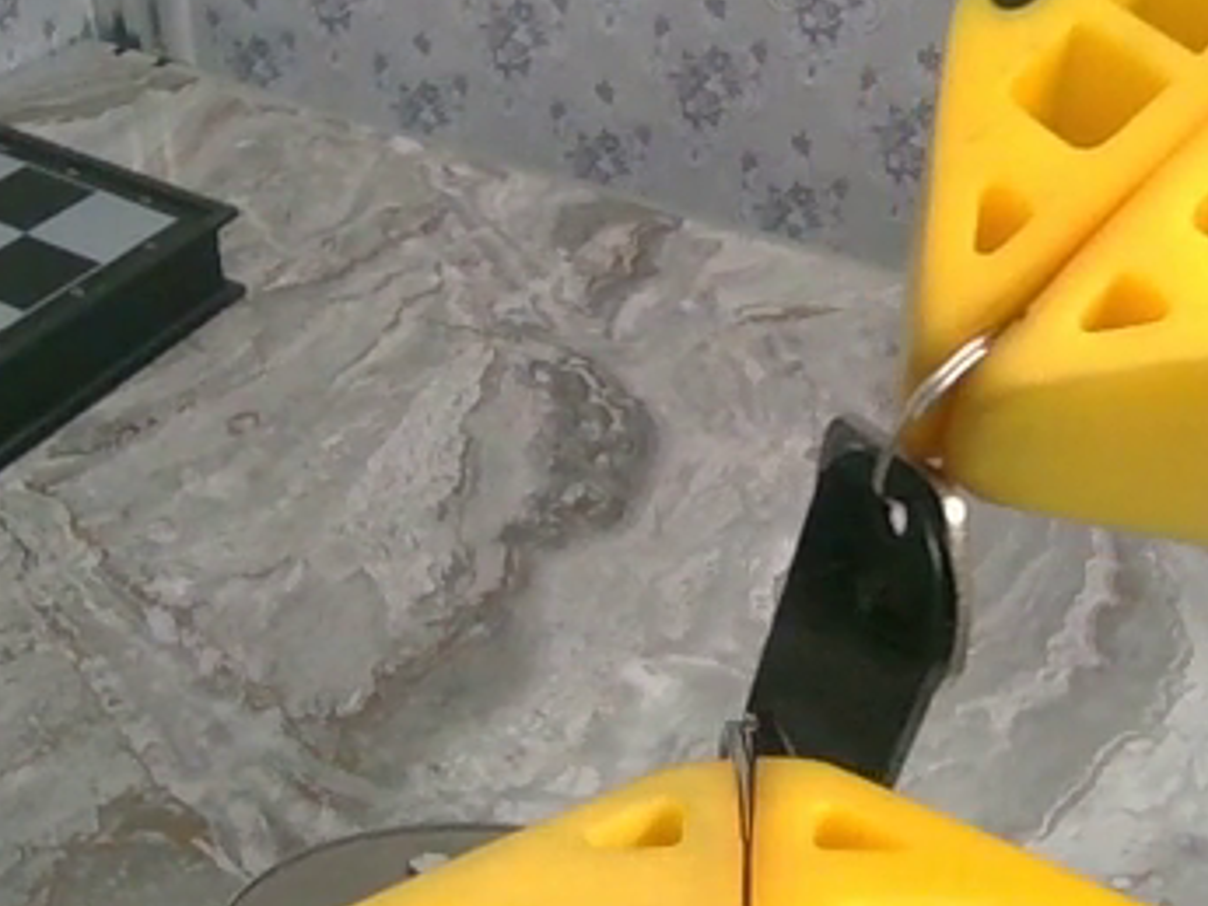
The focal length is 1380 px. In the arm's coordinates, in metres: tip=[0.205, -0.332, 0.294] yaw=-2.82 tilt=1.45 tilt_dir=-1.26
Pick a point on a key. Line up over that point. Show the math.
Key: at (863, 641)
Where the gripper would land: below the picture
Gap right in the picture ~ 0.011 m
Gap up in the picture ~ 0.026 m
Picture right, in the arm's axes = (cos(yaw), sin(yaw)) = (cos(-2.82), sin(-2.82)) = (-0.949, -0.316)
Picture up, in the arm's axes = (-sin(yaw), cos(yaw)) = (0.316, -0.949)
Move = gap right * picture right + gap up * picture up = 0.011 * (-0.949, -0.316) + 0.026 * (0.316, -0.949) = (-0.002, -0.028) m
New position = tip + move = (0.205, -0.332) + (-0.002, -0.028) = (0.203, -0.360) m
Length of the move = sqrt((-0.002)**2 + (-0.028)**2) = 0.028 m
Already lined up (within 0.02 m)? 0.028 >= 0.02, so no
